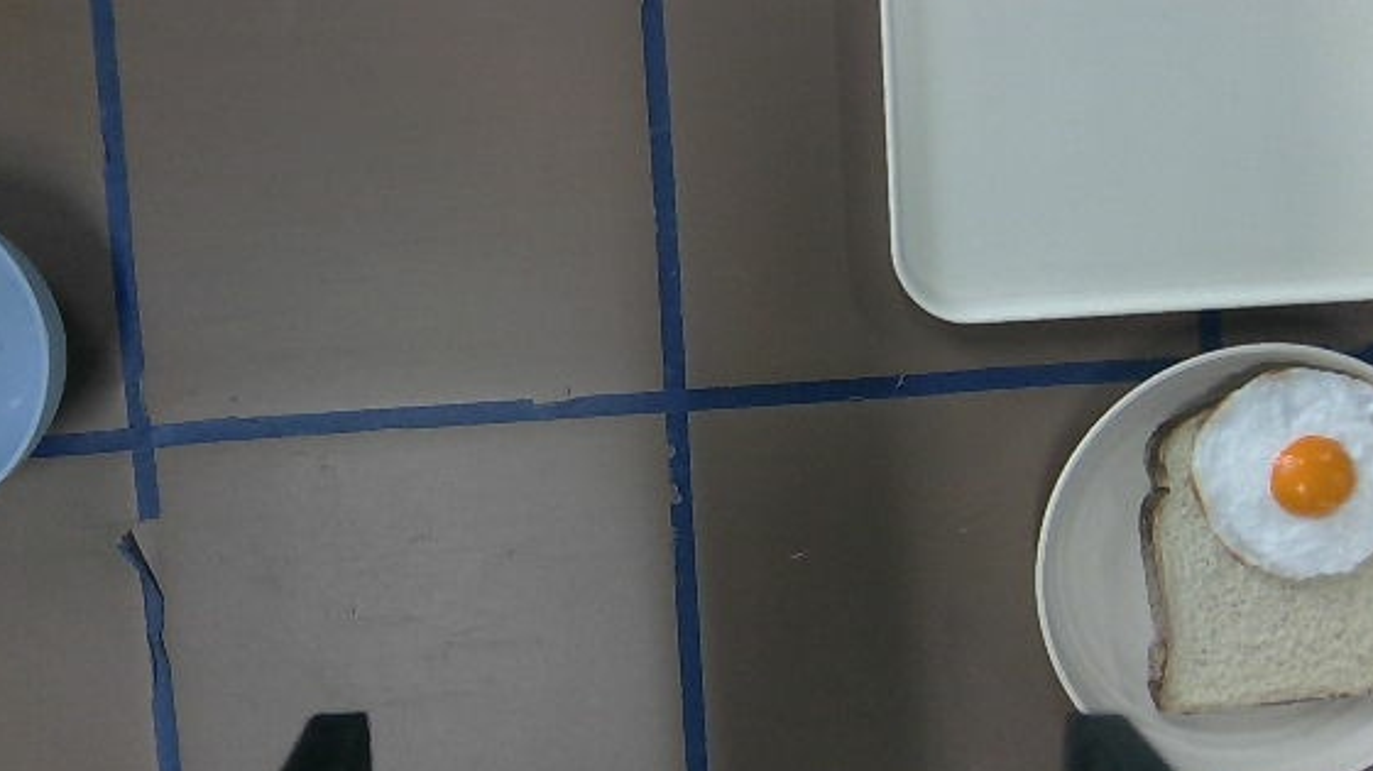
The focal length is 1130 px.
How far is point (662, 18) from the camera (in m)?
0.498
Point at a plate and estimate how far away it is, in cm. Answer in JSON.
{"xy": [1308, 745], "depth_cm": 50.0}
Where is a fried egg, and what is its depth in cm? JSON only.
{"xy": [1295, 454], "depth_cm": 48.0}
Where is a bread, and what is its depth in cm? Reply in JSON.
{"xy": [1246, 637], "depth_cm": 49.2}
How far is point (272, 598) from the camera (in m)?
0.510
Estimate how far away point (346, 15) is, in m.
0.498
